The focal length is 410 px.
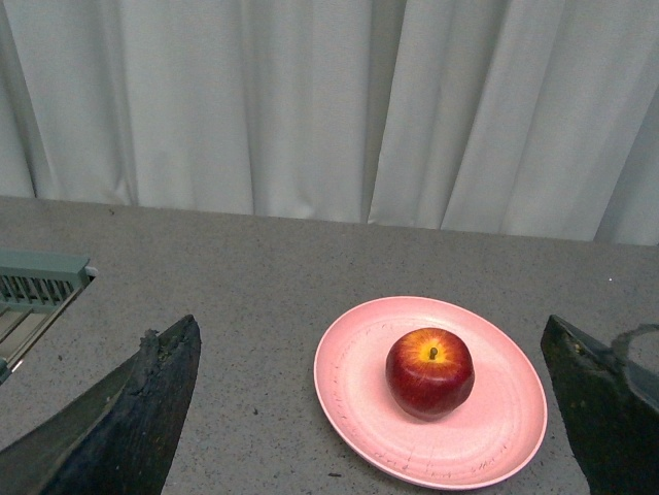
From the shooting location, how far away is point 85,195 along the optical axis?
0.74m

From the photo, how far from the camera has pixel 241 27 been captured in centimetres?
57.1

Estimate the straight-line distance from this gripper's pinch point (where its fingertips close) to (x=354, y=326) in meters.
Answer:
0.38

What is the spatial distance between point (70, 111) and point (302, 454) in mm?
627

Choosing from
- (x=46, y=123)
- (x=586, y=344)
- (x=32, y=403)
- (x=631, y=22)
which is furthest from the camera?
(x=46, y=123)

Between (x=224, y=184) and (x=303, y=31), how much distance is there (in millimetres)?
273

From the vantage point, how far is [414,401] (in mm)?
365

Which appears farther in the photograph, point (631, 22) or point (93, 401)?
point (631, 22)

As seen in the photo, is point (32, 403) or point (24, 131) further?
point (24, 131)

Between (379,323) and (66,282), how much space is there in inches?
17.38

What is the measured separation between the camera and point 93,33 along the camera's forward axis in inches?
23.49

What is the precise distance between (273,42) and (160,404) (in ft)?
1.96

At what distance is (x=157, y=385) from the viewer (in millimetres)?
77

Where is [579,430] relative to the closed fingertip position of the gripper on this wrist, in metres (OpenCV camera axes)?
(0.043, 0.019, -0.015)

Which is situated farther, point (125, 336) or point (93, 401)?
point (125, 336)

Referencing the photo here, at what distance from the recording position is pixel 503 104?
1.919 feet

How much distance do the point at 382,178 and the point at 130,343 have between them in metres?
0.43

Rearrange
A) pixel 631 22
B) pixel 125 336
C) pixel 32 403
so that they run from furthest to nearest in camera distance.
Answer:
pixel 631 22
pixel 125 336
pixel 32 403

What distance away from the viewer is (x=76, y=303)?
520 mm

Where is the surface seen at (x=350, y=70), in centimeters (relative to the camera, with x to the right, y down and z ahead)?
(3.1, -26.0, 58.1)

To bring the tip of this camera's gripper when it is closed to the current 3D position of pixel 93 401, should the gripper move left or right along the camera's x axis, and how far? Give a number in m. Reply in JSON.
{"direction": "left", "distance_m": 0.050}

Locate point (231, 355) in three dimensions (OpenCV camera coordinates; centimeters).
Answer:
(-10.9, 11.3, 45.8)

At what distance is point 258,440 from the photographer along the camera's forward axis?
0.38 meters

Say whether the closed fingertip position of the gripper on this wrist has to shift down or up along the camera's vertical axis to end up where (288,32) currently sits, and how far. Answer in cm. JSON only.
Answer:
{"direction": "up", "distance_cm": 32.5}

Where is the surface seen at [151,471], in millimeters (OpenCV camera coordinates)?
(-34, 42, 78)

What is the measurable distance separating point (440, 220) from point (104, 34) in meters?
0.60

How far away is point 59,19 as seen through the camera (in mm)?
577
